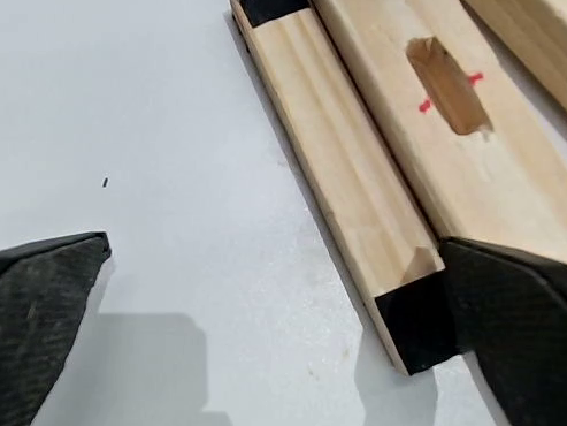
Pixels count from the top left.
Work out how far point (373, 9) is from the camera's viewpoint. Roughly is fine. ~5 in
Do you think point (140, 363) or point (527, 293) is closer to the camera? Point (527, 293)
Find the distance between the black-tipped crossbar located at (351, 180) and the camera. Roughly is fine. ~4 in
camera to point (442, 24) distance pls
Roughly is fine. ~5 in
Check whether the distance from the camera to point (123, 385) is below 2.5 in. Nope
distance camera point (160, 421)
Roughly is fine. ~4 in
